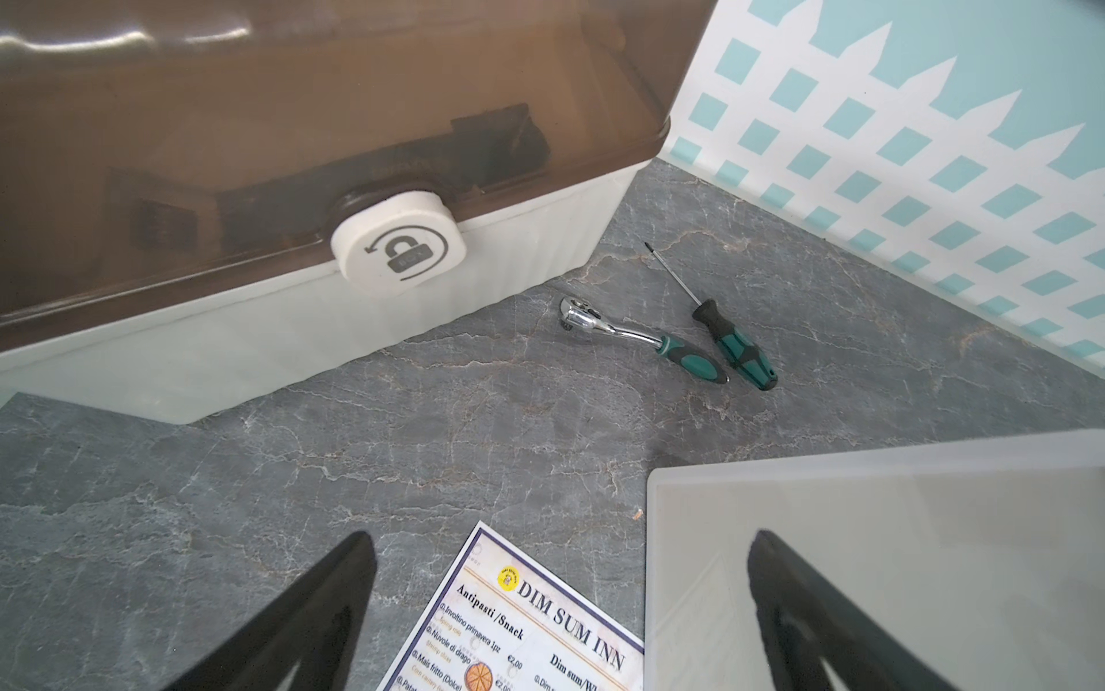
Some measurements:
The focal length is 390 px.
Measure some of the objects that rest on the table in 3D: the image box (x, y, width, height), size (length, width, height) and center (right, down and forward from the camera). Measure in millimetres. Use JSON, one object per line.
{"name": "green ratchet wrench", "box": [560, 297, 168, 87], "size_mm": [146, 21, 22], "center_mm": [74, -1, 319]}
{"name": "green screwdriver", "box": [645, 242, 133, 149], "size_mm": [146, 20, 24], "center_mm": [135, -22, 340]}

